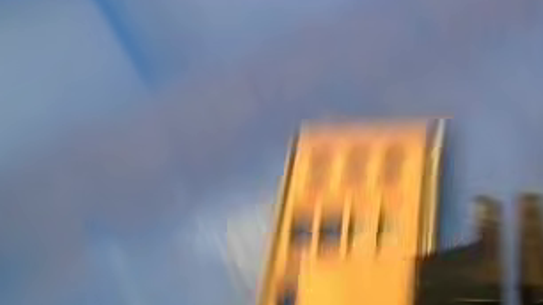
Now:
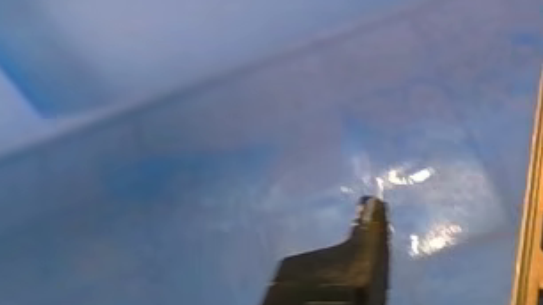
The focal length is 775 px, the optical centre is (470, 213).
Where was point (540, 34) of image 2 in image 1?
[281, 115]
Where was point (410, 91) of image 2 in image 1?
[161, 182]
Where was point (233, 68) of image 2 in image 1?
out of view
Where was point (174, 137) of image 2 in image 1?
out of view
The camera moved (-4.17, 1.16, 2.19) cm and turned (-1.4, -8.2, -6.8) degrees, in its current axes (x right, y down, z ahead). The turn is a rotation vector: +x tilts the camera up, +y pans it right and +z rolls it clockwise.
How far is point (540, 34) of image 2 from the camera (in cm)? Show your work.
Match in image 1: (281, 115)
Lens distortion: small
With the camera's turn undone = (281, 115) rotated by (1.4, 8.2, 6.8) degrees = (408, 83)
Parallax in x = 408 − 540 = -132 px
Pixels from centre = 408 − 470 = -62 px
Depth = (focal length × move right − pixels from centre × move ahead) ÷ parallax = (775 × (-4.17) − (-62) × 2.19) ÷ (-132) = (-3231.75 − (-135.78)) ÷ (-132) = -3095.97 ÷ (-132) = 23.5 cm
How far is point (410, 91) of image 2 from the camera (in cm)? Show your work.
Match in image 1: (161, 182)
Lens distortion: small
With the camera's turn undone = (161, 182) rotated by (1.4, 8.2, 6.8) degrees = (289, 136)
Parallax in x = 289 − 410 = -121 px
Pixels from centre = 289 − 470 = -181 px
Depth = (focal length × move right − pixels from centre × move ahead) ÷ parallax = (775 × (-4.17) − (-181) × 2.19) ÷ (-121) = (-3231.75 − (-396.39)) ÷ (-121) = -2835.36 ÷ (-121) = 23.4 cm
